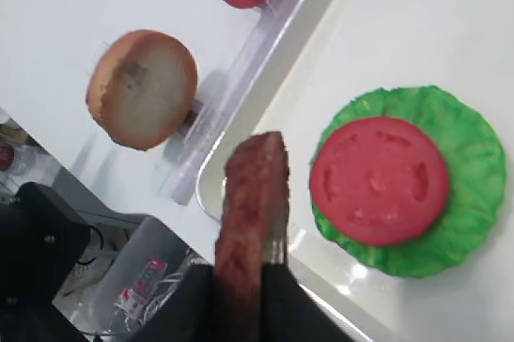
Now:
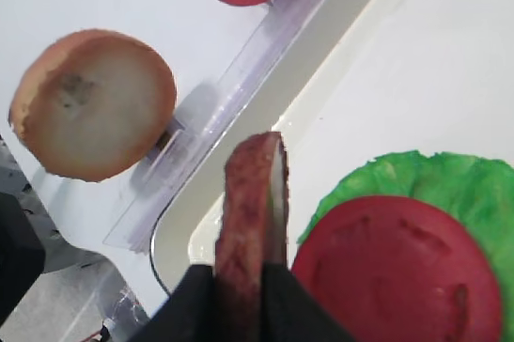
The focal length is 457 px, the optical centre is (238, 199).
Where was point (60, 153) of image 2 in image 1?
[122, 125]
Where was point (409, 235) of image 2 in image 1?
[384, 140]
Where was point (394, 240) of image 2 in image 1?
[375, 145]
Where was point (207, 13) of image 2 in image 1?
[211, 21]
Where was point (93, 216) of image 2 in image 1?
[133, 186]
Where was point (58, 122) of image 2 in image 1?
[122, 100]
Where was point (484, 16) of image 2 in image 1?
[414, 3]
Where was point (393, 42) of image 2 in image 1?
[356, 26]
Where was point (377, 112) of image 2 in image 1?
[351, 74]
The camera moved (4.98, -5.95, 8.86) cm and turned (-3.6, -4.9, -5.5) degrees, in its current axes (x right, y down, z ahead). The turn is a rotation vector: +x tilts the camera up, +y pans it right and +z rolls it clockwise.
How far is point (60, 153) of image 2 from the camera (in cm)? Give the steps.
Same point in image 1: (122, 125)
Lens distortion: small
With the camera's turn undone = (122, 125) rotated by (3.6, 4.9, 5.5) degrees = (170, 88)
Disparity in x = 170 − 60 = 110 px
Pixels from centre = 170 − 238 = -68 px
Depth = (focal length × move right − pixels from centre × move ahead) / disparity = (457 × 4.98 − (-68) × 8.86) / 110 = (2275.86 − (-602.48)) / 110 = 2878.34 / 110 = 26.2 cm
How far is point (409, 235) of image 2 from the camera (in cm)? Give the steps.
Same point in image 1: (384, 140)
Lens distortion: small
With the camera's turn undone = (384, 140) rotated by (3.6, 4.9, 5.5) degrees = (437, 125)
Disparity in y = 125 − 235 = -110 px
Pixels from centre = 125 − 199 = -74 px
Depth = (focal length × move down − pixels from centre × move ahead) / disparity = (457 × (-5.95) − (-74) × 8.86) / (-110) = (-2719.15 − (-655.64)) / (-110) = -2063.51 / (-110) = 18.8 cm
